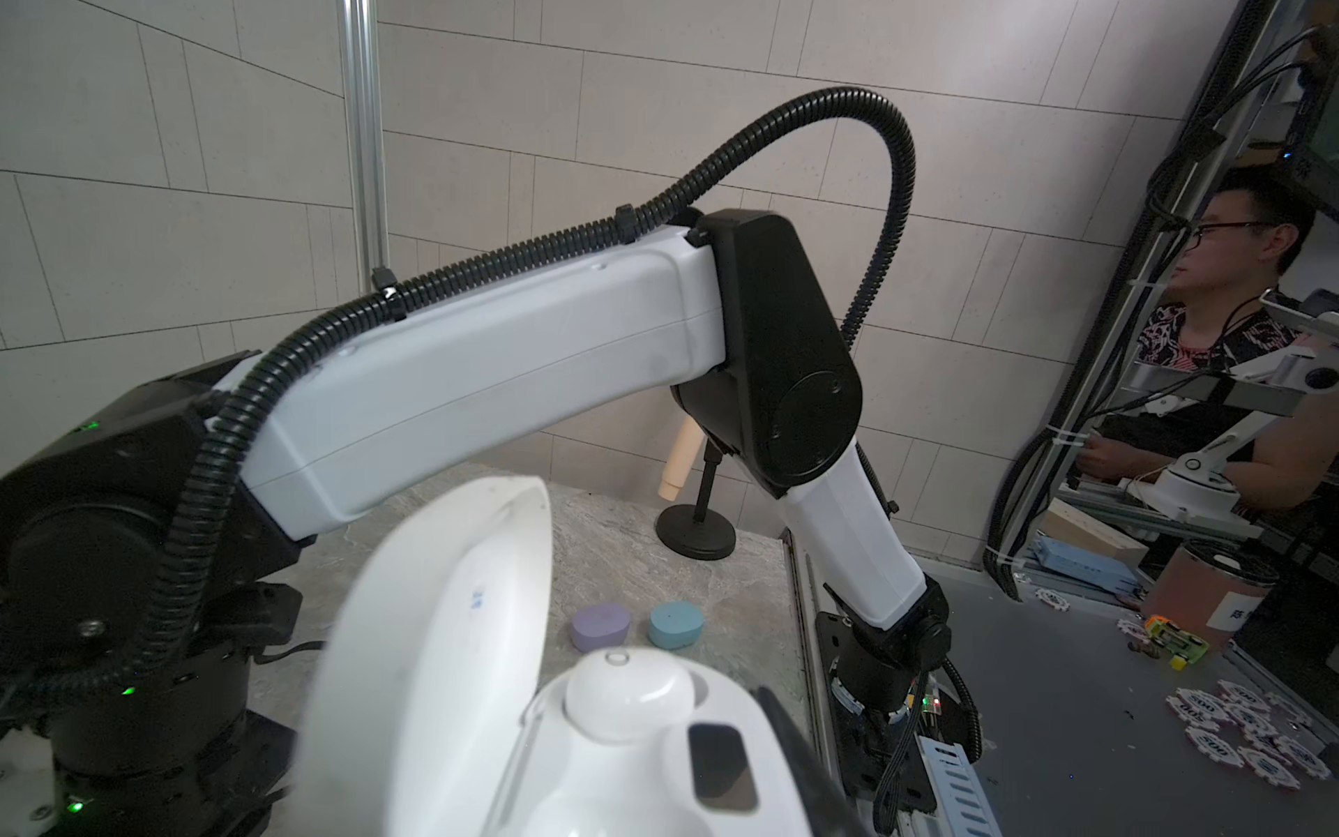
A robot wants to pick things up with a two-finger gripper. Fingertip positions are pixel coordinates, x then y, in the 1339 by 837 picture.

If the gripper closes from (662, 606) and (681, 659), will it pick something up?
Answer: Yes

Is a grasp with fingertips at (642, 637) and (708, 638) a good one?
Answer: Yes

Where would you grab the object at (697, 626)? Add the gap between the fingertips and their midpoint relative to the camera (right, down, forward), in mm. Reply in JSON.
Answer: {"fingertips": [[637, 618], [712, 644]], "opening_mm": 83, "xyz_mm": [30, 185, 496]}

